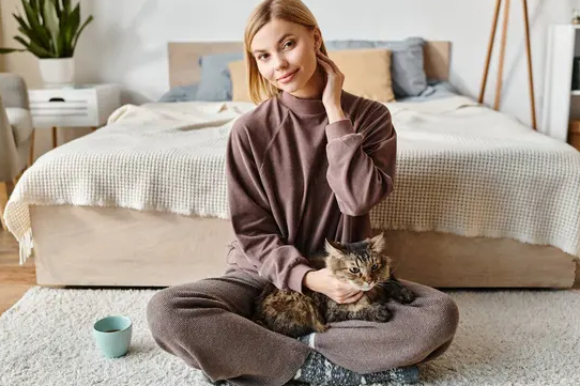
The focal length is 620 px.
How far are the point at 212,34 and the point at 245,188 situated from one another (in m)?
2.47

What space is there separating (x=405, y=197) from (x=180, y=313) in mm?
835

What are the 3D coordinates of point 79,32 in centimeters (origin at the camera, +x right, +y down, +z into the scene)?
(-122, -93, 360)

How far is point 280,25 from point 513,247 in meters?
1.06

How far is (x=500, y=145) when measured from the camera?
1.97 metres

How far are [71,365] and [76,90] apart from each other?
85.0 inches

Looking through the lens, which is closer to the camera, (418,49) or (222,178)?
(222,178)

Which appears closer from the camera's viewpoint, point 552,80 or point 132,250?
point 132,250

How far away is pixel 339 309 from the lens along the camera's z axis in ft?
4.75

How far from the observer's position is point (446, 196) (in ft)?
6.22

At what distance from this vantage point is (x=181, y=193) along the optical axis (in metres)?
1.91

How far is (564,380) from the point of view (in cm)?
150

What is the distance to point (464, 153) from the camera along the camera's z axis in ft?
6.26

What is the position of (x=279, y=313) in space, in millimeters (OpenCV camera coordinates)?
(-24, 282, 1452)

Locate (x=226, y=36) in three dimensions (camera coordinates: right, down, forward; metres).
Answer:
(-0.39, -0.96, 3.81)

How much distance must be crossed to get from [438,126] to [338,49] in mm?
1262

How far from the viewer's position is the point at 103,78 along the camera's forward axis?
154 inches

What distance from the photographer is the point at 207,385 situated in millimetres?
1471

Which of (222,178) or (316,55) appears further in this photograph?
(222,178)

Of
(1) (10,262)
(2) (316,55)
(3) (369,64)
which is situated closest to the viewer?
(2) (316,55)

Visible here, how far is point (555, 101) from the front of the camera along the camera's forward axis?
3.67m

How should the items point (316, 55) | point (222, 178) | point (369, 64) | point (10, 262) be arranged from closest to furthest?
point (316, 55) → point (222, 178) → point (10, 262) → point (369, 64)

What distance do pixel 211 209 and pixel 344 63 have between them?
5.48 ft
